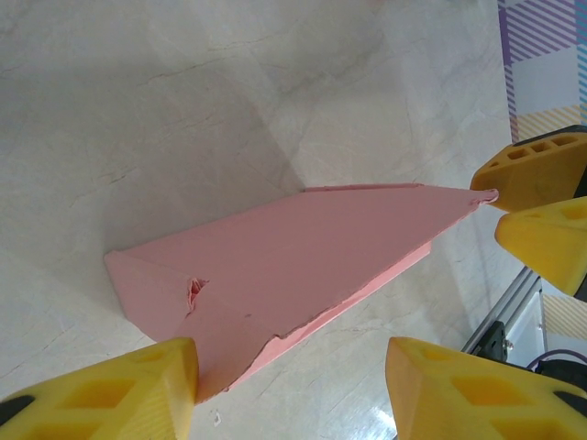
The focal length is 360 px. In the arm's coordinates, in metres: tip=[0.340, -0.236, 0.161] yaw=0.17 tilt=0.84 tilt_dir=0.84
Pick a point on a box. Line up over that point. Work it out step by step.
Box: pixel (293, 266)
Going straight down, the gripper lands at: (173, 311)
Error right in the image ≈ 0.025 m
Error up in the image ≈ 0.020 m
Image right, in the arm's axes = (cos(yaw), sin(yaw)) = (cos(0.17), sin(0.17)) = (0.986, 0.169)
Image up, in the arm's axes = (-sin(yaw), cos(yaw)) = (-0.169, 0.986)
Move = error right × image right + error up × image up = 0.025 × (0.986, 0.169) + 0.020 × (-0.169, 0.986) = (0.021, 0.024) m
Target = tip + move = (0.340, -0.236) + (0.021, 0.024) = (0.361, -0.212) m
Length of the move = √(0.021² + 0.024²) = 0.032 m
Lined up to begin with (within 0.02 m)? 0.032 ≥ 0.02, so no
